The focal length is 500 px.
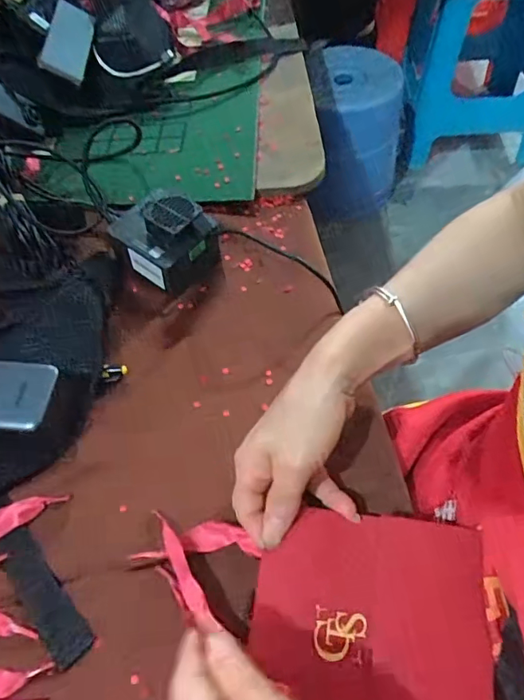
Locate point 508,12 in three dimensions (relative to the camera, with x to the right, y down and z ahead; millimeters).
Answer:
(670, -916, 1352)

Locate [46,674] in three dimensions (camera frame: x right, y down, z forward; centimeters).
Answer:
(-13.2, 19.9, 30.5)

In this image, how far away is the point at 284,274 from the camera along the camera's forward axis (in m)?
0.469

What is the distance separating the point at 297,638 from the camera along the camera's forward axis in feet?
0.955

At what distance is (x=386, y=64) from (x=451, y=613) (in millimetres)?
1159

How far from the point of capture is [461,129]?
1.304m

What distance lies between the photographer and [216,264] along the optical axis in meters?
0.488

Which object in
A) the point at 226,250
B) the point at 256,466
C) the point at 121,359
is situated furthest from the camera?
the point at 226,250

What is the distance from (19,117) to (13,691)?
52.8 centimetres

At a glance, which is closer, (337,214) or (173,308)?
(173,308)

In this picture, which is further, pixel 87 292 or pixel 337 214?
pixel 337 214

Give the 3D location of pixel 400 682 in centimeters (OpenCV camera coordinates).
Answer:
(7.8, 18.7, 28.0)

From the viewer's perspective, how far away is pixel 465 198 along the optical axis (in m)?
1.303

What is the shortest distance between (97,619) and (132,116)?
0.537m

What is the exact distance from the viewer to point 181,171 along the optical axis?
1.769ft

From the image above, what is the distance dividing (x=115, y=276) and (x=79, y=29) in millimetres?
375

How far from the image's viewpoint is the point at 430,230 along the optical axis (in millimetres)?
1309

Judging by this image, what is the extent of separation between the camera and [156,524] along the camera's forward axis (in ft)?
1.141

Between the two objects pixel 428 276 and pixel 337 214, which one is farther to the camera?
pixel 337 214

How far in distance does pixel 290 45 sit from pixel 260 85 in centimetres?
11.7

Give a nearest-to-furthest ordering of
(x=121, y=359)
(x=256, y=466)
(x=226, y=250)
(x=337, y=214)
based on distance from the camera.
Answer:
(x=256, y=466)
(x=121, y=359)
(x=226, y=250)
(x=337, y=214)

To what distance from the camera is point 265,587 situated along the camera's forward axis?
30.3 centimetres

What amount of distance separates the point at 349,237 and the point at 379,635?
1.085m
